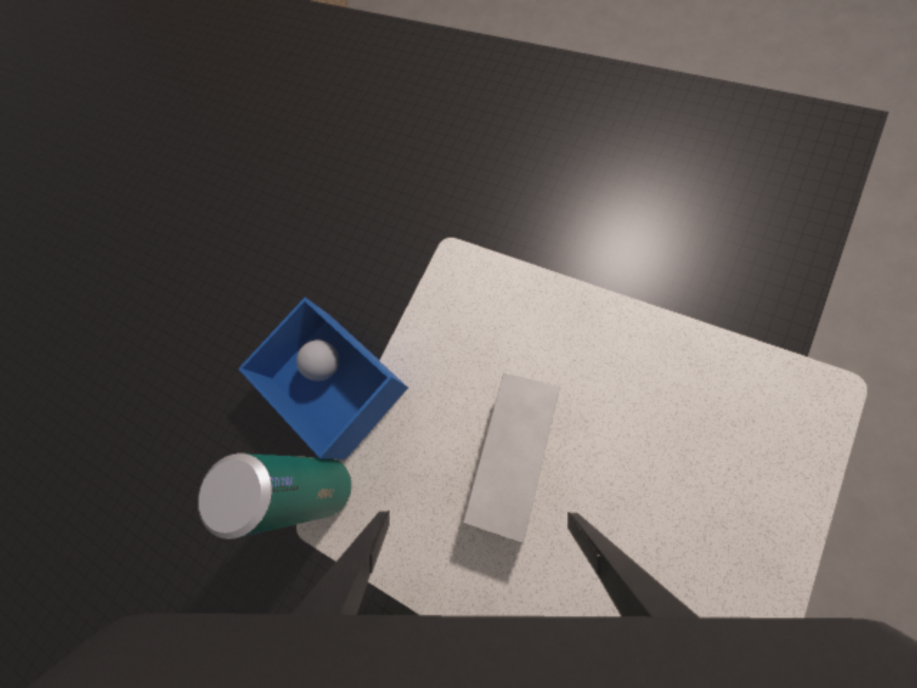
Which of the bin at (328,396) and the block sits nearer to my fingertips?
[A] the block [B] the bin
A
how far till the fingertips are even with the can
[A] 117 mm [B] 168 mm
A
Along the tool's pointing axis, how far past the tip is the ball?
[A] 164 mm [B] 237 mm
B
how far till the fingertips are even with the point at (358,175)
[A] 51 mm [B] 339 mm [C] 96 mm [D] 180 mm
B
